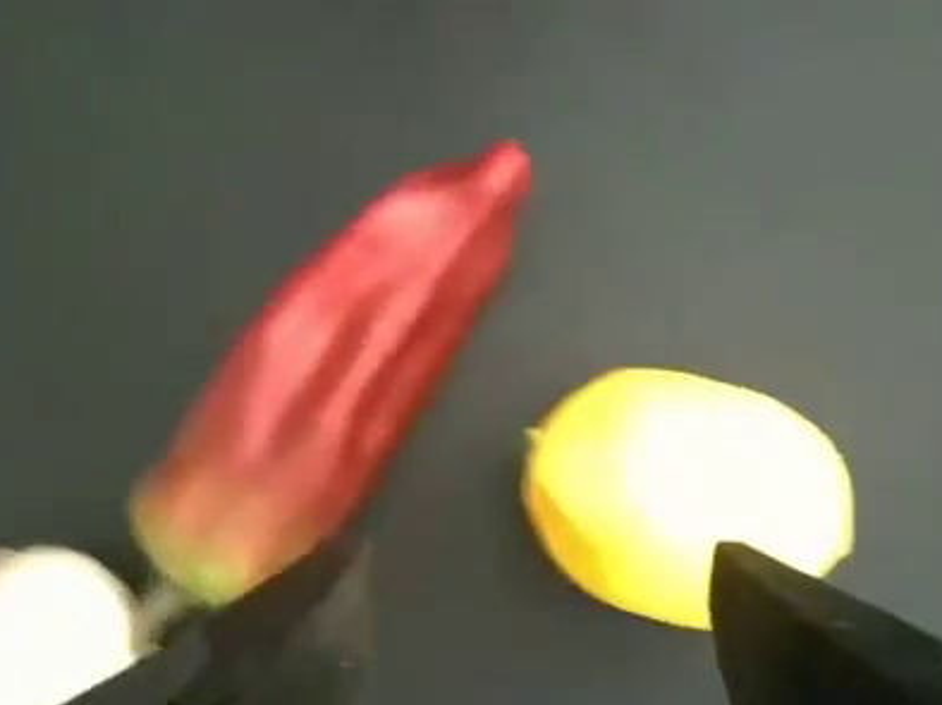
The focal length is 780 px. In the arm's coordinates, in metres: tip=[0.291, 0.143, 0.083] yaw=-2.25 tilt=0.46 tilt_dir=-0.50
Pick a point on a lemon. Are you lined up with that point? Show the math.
Lemon: at (689, 488)
Where the gripper would land: (552, 547)
Gap right in the image ≈ 0.026 m
Gap up in the image ≈ 0.012 m
Image right, in the arm's axes = (cos(yaw), sin(yaw)) = (cos(-2.25), sin(-2.25)) = (-0.628, -0.778)
Image up, in the arm's axes = (-sin(yaw), cos(yaw)) = (0.778, -0.628)
Move = gap right × image right + gap up × image up = 0.026 × (-0.628, -0.778) + 0.012 × (0.778, -0.628) = (-0.007, -0.028) m
Target = tip + move = (0.291, 0.143) + (-0.007, -0.028) = (0.284, 0.115) m
Length of the move = √((-0.007)² + (-0.028)²) = 0.029 m
Lined up (within 0.02 m)? 0.029 ≥ 0.02, so no
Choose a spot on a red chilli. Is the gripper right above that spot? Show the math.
Red chilli: at (345, 359)
Where the gripper would land: (552, 547)
Gap right in the image ≈ -0.045 m
Gap up in the image ≈ 0.041 m
Image right, in the arm's axes = (cos(yaw), sin(yaw)) = (cos(-2.25), sin(-2.25)) = (-0.628, -0.778)
Image up, in the arm's axes = (-sin(yaw), cos(yaw)) = (0.778, -0.628)
Move = gap right × image right + gap up × image up = -0.045 × (-0.628, -0.778) + 0.041 × (0.778, -0.628) = (0.060, 0.009) m
Target = tip + move = (0.291, 0.143) + (0.060, 0.009) = (0.351, 0.152) m
Length of the move = √(0.060² + 0.009²) = 0.061 m
Lined up (within 0.02 m)? 0.061 ≥ 0.02, so no
